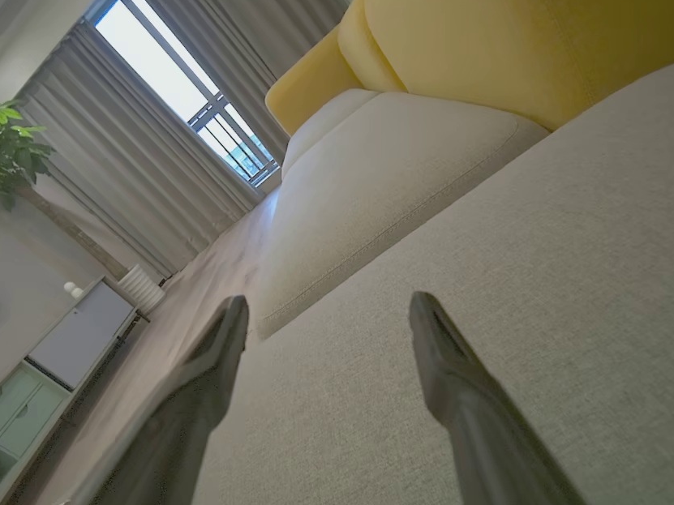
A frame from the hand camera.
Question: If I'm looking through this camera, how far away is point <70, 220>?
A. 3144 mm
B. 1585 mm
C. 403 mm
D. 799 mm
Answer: A.

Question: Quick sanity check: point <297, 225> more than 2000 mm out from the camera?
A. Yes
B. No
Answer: B.

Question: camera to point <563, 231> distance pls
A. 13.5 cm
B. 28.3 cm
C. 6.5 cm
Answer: B.

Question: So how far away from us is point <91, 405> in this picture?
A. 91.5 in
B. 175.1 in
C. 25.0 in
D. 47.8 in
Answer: A.

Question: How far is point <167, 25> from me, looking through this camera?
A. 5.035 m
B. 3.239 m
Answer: B.

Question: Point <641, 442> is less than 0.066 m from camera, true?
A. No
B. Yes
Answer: A.

